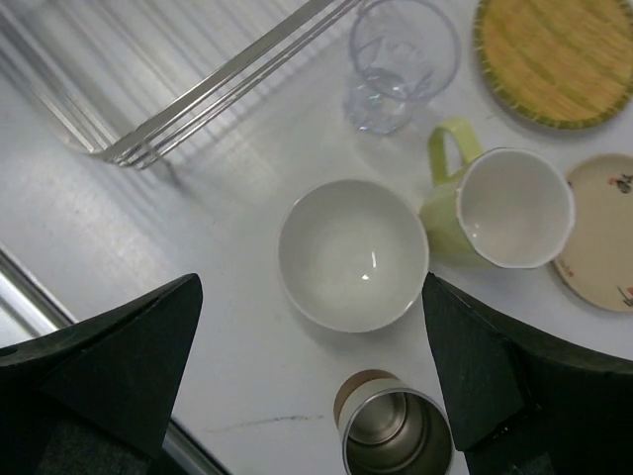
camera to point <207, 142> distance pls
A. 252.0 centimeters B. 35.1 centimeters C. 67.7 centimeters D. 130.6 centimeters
B
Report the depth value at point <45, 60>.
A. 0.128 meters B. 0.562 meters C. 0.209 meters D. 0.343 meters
D
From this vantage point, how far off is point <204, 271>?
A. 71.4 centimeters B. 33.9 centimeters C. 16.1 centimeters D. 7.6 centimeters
B
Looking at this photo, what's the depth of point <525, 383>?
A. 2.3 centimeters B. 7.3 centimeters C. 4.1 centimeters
B
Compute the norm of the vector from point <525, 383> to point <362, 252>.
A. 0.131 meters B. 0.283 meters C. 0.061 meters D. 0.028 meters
B
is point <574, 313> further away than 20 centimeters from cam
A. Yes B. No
A
